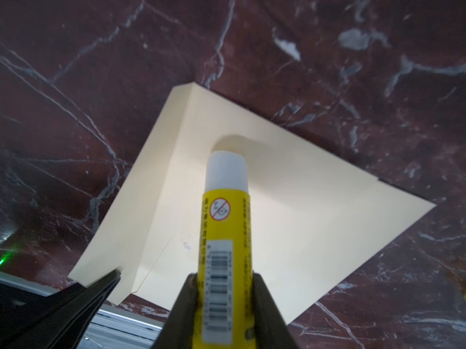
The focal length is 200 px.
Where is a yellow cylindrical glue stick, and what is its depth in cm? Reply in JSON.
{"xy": [224, 318], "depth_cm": 7.1}
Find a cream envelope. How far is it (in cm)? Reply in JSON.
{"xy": [327, 215], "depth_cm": 13.4}
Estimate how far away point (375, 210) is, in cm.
12.9
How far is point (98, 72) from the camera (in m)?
0.103
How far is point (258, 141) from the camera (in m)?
0.113
